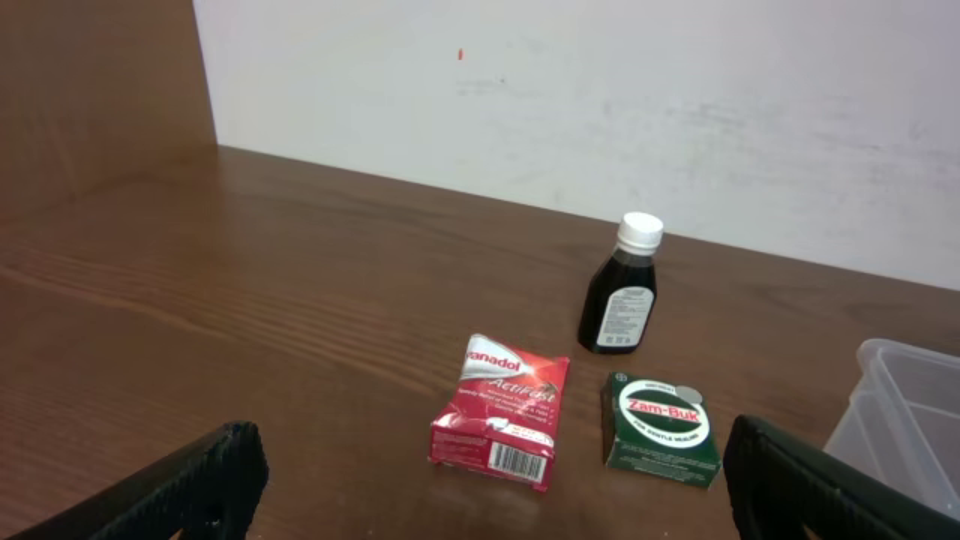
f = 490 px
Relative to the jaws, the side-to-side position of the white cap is 107 millimetres to the right.
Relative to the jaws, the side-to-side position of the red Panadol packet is 9 millimetres to the right.
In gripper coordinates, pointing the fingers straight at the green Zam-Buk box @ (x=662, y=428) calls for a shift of 107 millimetres to the right and 141 millimetres down.
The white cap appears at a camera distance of 333 millimetres.
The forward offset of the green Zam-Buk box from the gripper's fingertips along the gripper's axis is 150 millimetres.
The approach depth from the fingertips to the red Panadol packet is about 140 millimetres.
